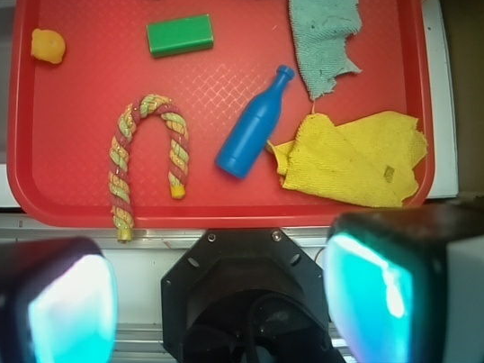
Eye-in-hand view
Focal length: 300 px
What's the physical length of the blue bottle (cm)?
10.9 cm
The blue bottle is how far from the camera (cm)?
25.6 cm
The blue bottle less wide than 5 cm?
Yes
